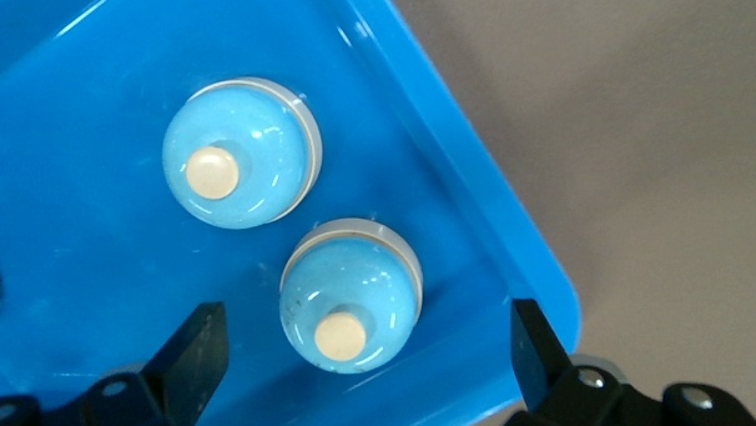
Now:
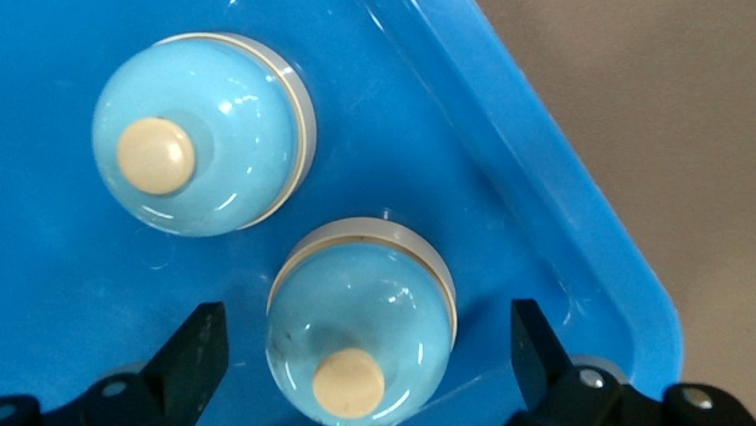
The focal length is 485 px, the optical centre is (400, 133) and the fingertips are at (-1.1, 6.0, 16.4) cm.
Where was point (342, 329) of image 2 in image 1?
[337, 298]
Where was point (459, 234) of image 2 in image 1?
[426, 232]
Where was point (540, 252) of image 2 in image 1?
[487, 250]
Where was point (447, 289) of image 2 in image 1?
[415, 273]
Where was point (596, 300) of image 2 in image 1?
[523, 288]
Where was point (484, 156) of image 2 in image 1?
[444, 175]
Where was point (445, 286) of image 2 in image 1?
[414, 271]
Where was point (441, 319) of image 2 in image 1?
[409, 295]
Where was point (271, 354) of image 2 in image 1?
[284, 316]
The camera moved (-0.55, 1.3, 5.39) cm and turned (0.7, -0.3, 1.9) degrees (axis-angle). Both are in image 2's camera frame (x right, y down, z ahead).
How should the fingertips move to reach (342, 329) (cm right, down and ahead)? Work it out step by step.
Same point in image 1: (337, 298)
Lens distortion: small
Without the rotation = (337, 298) rotated by (-0.7, 0.3, -1.9) degrees = (345, 306)
Shift in y = 306 - 329 = -23 px
Pixels from centre = 306 - 133 = 173 px
Depth = (focal length * move down - pixels from centre * move ahead) / shift = (485 * 1.3 - 173 * 5.39) / (-23) = (630.5 - 932.47) / (-23) = -301.97 / (-23) = 13.1 cm
Right of the camera = (x - centre x) * depth / focal length = (342 - 400) * 13.1 / 485 = -1.6 cm
Down from the camera = (y - centre y) * depth / focal length = (329 - 133) * 13.1 / 485 = 5.3 cm
Offset = (right, down, depth) - fingertips = (-1.6, 5.3, 13.1) - (-1.1, 6.0, 16.4) = (-0.5, -0.7, -3.3) cm
Is that point where the fingertips would close? maybe
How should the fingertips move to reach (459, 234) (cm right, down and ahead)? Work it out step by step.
Same point in image 1: (426, 232)
Lens distortion: small
Without the rotation = (426, 232) rotated by (-0.7, 0.3, -1.9) degrees = (432, 237)
Shift in x = 432 - 459 = -27 px
Pixels from centre = 432 - 400 = 32 px
Depth = (focal length * move right - pixels from centre * move ahead) / shift = (485 * (-0.55) - 32 * 5.39) / (-27) = (-266.75 - 172.48) / (-27) = -439.23 / (-27) = 16.3 cm
Right of the camera = (x - centre x) * depth / focal length = (459 - 400) * 16.3 / 485 = 2.0 cm
Down from the camera = (y - centre y) * depth / focal length = (234 - 133) * 16.3 / 485 = 3.4 cm
Offset = (right, down, depth) - fingertips = (2.0, 3.4, 16.3) - (-1.1, 6.0, 16.4) = (3.1, -2.6, -0.1) cm
Is that point where the fingertips would close? no
